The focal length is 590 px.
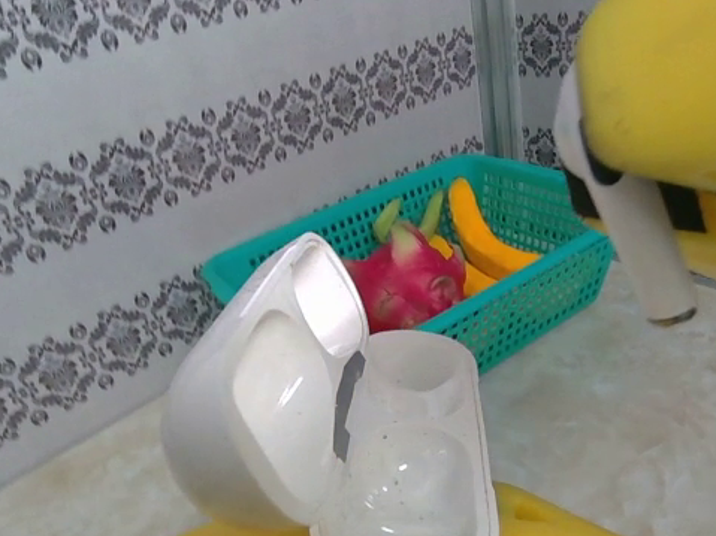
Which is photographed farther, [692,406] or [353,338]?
[692,406]

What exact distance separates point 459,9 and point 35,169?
0.485 m

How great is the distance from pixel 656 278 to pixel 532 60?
0.712 m

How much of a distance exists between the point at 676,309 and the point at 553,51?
2.274 ft

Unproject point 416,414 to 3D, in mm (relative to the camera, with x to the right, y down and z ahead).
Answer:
(9, 21, 85)

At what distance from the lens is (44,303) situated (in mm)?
500

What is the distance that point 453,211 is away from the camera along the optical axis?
0.628 meters

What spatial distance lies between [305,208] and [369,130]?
115 millimetres

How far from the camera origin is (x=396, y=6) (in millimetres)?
642

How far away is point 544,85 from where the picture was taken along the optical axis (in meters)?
0.707

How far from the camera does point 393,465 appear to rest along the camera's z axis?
7.5 cm

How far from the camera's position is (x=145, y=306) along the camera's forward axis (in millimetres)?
555

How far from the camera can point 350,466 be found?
2.92 inches

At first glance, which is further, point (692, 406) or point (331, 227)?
point (331, 227)

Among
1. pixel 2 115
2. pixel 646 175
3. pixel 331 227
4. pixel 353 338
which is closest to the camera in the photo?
pixel 646 175

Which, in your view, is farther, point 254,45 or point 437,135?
point 437,135

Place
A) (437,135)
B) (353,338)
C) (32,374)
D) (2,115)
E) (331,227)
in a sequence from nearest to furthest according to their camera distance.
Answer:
1. (353,338)
2. (2,115)
3. (32,374)
4. (331,227)
5. (437,135)

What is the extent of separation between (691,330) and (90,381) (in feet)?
1.777

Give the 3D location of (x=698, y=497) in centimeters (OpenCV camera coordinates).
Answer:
(22.1, 14.9, 35.7)

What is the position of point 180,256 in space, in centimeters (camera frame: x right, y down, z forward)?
(-16.6, -1.1, 56.4)

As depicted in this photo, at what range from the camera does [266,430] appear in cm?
6.3

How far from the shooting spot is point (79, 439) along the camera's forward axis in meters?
0.544
